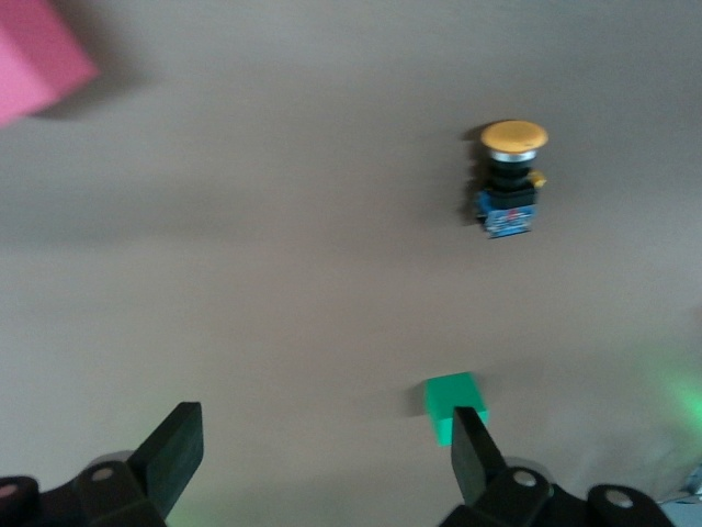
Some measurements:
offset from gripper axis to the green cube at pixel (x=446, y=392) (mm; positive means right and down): (106, 91)
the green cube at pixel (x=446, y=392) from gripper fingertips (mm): 305
